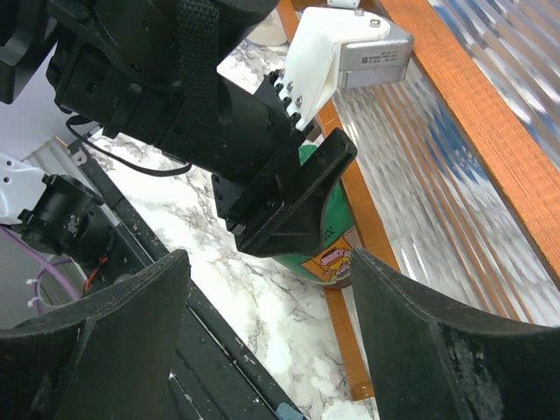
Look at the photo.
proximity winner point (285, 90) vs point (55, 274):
point (285, 90)
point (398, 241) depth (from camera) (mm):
429
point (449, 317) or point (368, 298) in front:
point (449, 317)
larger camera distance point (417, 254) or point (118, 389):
point (417, 254)
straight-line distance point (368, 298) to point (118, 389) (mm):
79
